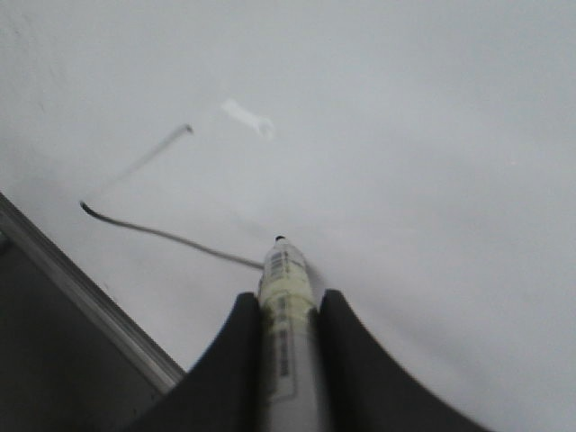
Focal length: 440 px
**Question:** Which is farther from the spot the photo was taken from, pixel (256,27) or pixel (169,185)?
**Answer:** Pixel (169,185).

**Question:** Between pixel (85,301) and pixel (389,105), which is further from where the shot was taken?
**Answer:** Pixel (85,301).

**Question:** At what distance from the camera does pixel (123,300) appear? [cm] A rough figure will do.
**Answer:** Roughly 27cm.

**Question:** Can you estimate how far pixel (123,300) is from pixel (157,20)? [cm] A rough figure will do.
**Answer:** Roughly 16cm.

